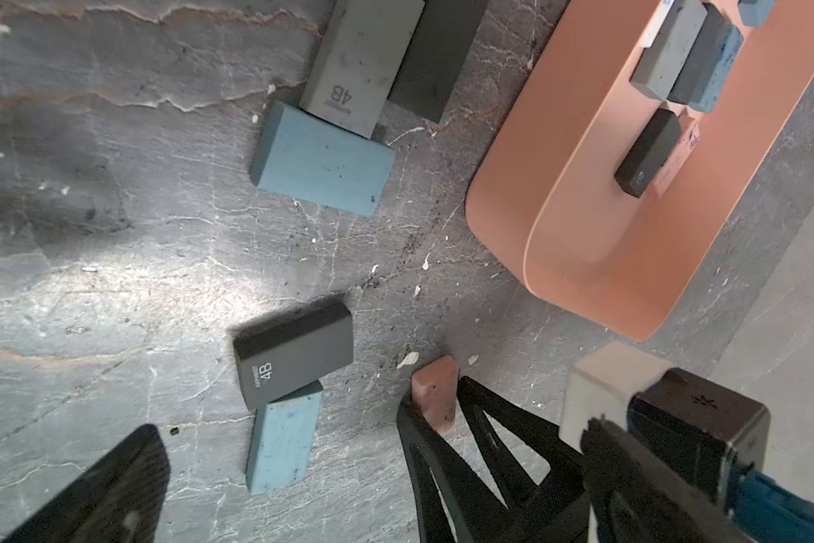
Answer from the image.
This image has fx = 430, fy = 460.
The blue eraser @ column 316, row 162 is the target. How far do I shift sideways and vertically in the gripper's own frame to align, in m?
0.019m left / 0.040m up
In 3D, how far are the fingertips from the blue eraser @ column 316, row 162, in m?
~0.078m
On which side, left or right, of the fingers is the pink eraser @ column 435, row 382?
right
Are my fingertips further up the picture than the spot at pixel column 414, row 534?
yes
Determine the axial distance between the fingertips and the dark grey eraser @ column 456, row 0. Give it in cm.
~9.3cm
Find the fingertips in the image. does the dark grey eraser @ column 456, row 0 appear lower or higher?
higher
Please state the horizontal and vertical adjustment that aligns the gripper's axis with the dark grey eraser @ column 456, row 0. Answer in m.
0.026m right / 0.082m up
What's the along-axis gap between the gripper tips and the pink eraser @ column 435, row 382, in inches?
~3.7in
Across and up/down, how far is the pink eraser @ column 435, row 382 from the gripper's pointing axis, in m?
0.030m right / 0.082m down
